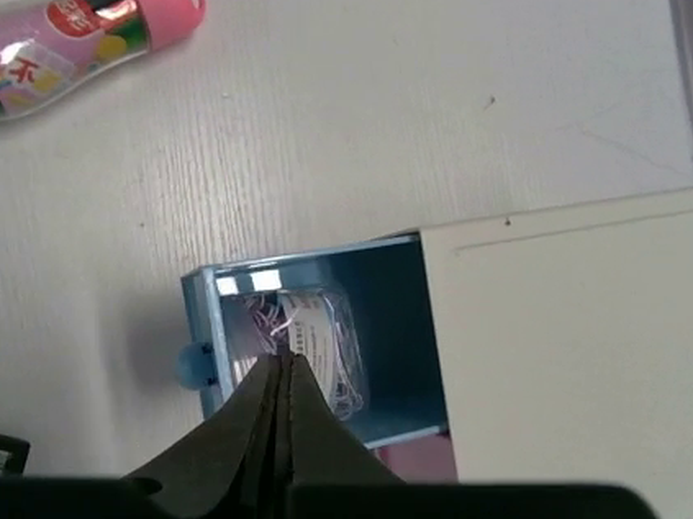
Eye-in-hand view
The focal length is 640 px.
### how far away is the spot at 600,303 from the camera in this shot
Options: 257 millimetres | 446 millimetres | 148 millimetres | 774 millimetres
257 millimetres

### Is the spot at 592,223 more than 400 millimetres from where the picture was taken?
Options: No | Yes
No

### Need depth of the spot at 280,130 from the camera.
Options: 384 millimetres | 264 millimetres
384 millimetres

### For this image, is the spot at 31,341 less than 160 millimetres away from the camera?
Options: Yes | No
No

